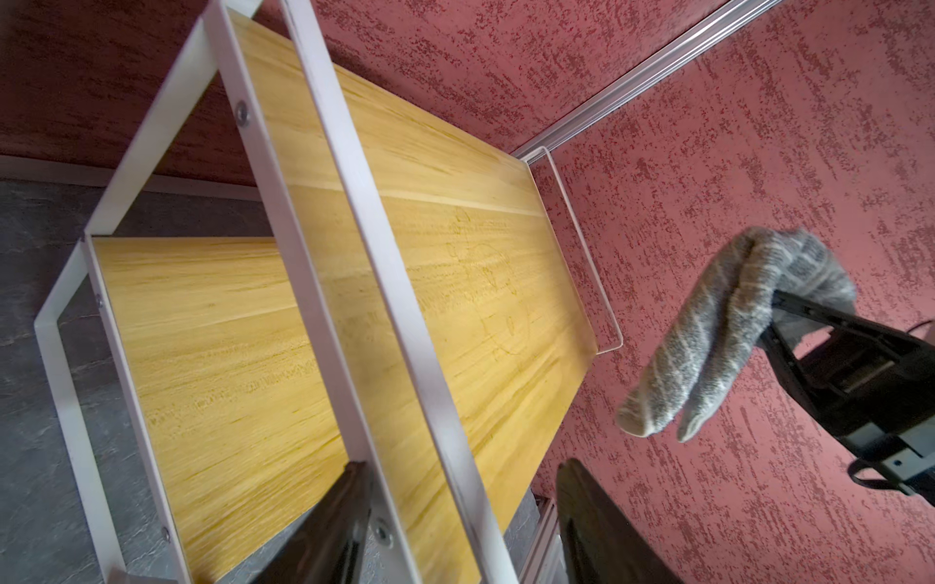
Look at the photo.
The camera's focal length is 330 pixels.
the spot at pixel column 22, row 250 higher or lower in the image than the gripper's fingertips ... higher
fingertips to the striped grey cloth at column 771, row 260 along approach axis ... 134 millimeters
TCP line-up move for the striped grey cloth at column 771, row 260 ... right: 198 millimeters, up: 9 millimeters
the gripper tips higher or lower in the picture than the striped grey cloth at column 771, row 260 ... lower
